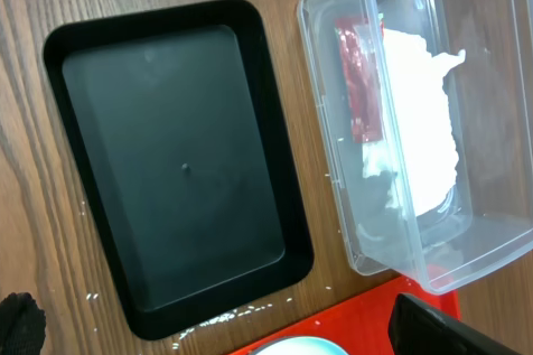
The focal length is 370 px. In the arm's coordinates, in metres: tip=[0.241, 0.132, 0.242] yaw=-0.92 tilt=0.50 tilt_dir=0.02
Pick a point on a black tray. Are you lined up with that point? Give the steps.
Black tray: pixel (160, 73)
Spot straight below the gripper: (130, 204)
Gap right in the image ~ 0.028 m
Gap up in the image ~ 0.122 m
Image right, in the arm's axes = (cos(yaw), sin(yaw)) = (cos(-0.92), sin(-0.92)) = (0.606, -0.796)
Image up, in the arm's axes = (-sin(yaw), cos(yaw)) = (0.796, 0.606)
Move = gap right * image right + gap up * image up = 0.028 * (0.606, -0.796) + 0.122 * (0.796, 0.606) = (0.114, 0.052) m
New position = tip + move = (0.241, 0.132) + (0.114, 0.052) = (0.355, 0.184) m
Length of the move = sqrt(0.114**2 + 0.052**2) = 0.125 m
Lined up (within 0.02 m)? 0.125 >= 0.02, so no
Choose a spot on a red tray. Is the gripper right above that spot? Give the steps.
Red tray: pixel (352, 324)
Spot straight below the gripper: (130, 204)
Gap right in the image ~ 0.256 m
Gap up in the image ~ -0.148 m
Image right, in the arm's axes = (cos(yaw), sin(yaw)) = (cos(-0.92), sin(-0.92)) = (0.606, -0.796)
Image up, in the arm's axes = (-sin(yaw), cos(yaw)) = (0.796, 0.606)
Move = gap right * image right + gap up * image up = 0.256 * (0.606, -0.796) + (-0.148) * (0.796, 0.606) = (0.037, -0.293) m
New position = tip + move = (0.241, 0.132) + (0.037, -0.293) = (0.278, -0.161) m
Length of the move = sqrt(0.037**2 + (-0.293)**2) = 0.295 m
Lined up (within 0.02 m)? 0.295 >= 0.02, so no
